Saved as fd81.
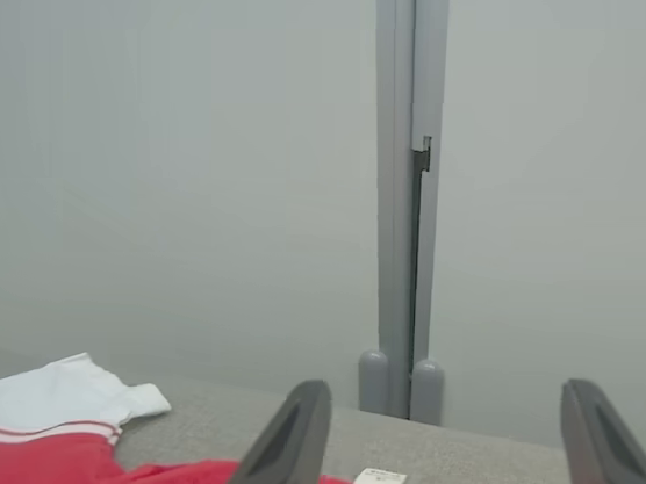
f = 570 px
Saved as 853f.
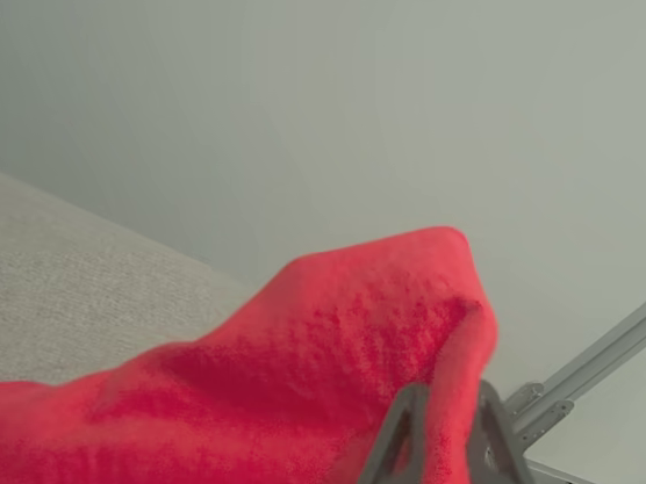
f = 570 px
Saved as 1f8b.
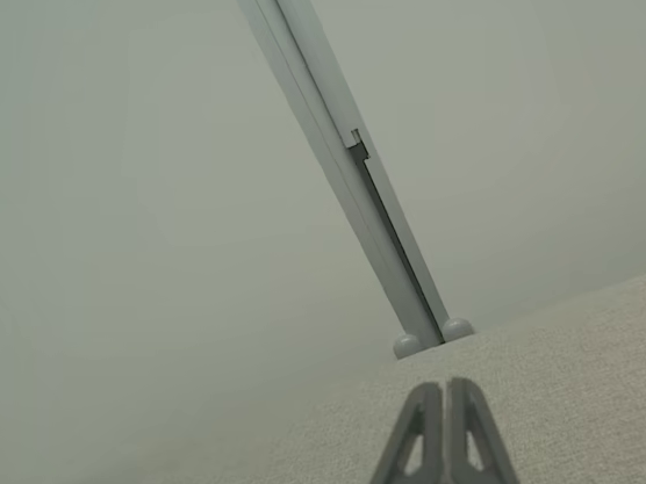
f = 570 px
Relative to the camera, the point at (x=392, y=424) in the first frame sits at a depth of 39.0 cm.
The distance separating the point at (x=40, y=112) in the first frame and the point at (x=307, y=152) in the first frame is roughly 34.4 cm.
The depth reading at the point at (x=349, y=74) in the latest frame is 66.6 cm.
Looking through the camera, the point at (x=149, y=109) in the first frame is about 72.4 cm away.
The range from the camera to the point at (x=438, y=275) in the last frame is 71.7 cm.
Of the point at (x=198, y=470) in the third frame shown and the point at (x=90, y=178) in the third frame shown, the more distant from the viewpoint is the point at (x=90, y=178) in the third frame shown.
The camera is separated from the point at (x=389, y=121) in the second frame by 61.9 cm.
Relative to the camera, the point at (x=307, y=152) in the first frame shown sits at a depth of 66.0 cm.
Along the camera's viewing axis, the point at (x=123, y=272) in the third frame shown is 80.1 cm out.
